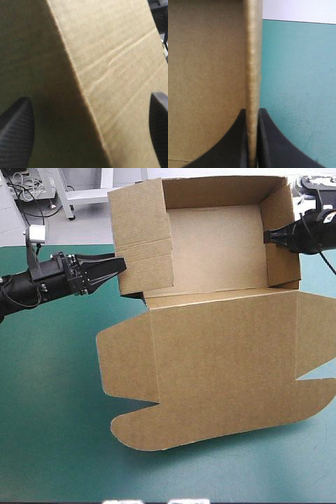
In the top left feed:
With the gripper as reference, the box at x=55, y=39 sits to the left.
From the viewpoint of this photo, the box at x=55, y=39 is 0.111 m away.
